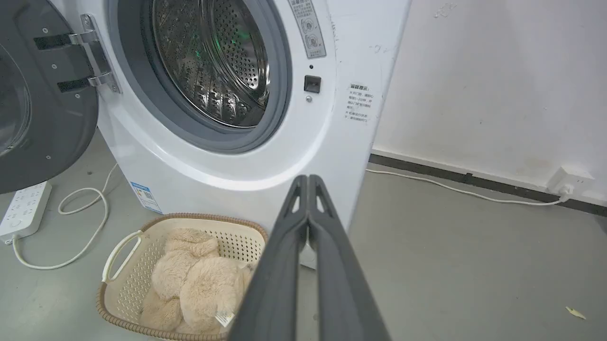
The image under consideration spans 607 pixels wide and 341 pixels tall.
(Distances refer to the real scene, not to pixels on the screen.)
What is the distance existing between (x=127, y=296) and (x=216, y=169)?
33.2 cm

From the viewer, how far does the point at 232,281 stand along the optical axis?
501mm

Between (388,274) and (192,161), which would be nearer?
(192,161)

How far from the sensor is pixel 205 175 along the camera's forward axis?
0.543m

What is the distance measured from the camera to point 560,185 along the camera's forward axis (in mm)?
837

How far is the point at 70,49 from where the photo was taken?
397 mm

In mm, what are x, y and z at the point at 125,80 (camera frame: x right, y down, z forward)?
(-362, -210, 466)

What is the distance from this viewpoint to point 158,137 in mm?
532

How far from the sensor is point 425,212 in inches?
32.46

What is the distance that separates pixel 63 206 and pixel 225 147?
75.9 cm

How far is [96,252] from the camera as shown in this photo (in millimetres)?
655

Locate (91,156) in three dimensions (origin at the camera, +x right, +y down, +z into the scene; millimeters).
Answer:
(-926, -120, 994)

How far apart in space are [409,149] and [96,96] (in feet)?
3.092

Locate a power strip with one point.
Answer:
(23,210)

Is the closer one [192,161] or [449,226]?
[192,161]

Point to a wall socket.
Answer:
[572, 178]

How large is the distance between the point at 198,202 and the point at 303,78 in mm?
422

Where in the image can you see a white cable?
[450, 188]

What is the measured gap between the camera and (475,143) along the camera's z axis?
80.3 centimetres

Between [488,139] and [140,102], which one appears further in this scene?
[488,139]
